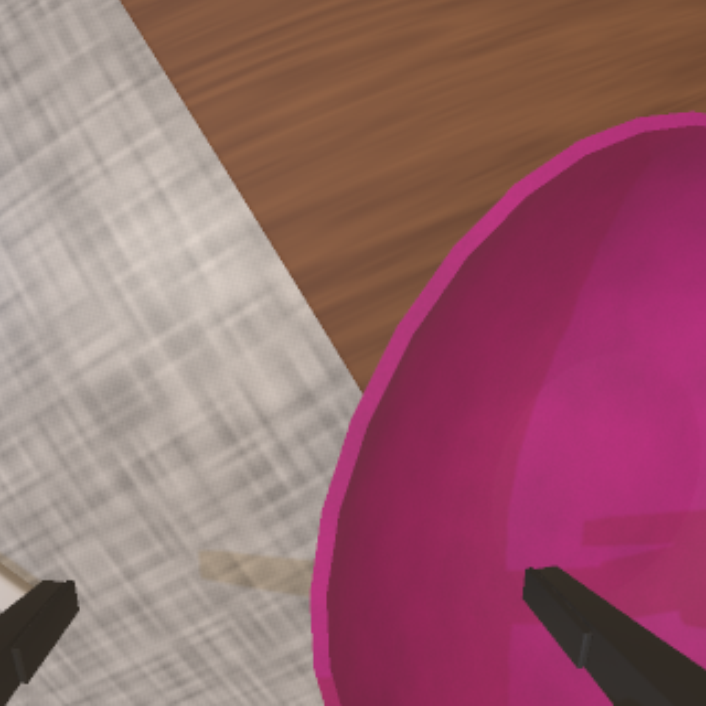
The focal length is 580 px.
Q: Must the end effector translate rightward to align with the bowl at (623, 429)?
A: yes
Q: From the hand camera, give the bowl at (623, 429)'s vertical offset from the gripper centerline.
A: 2.9 cm up
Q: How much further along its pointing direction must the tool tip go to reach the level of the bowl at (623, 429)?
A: approx. 3.5 cm
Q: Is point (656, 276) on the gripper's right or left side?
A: right
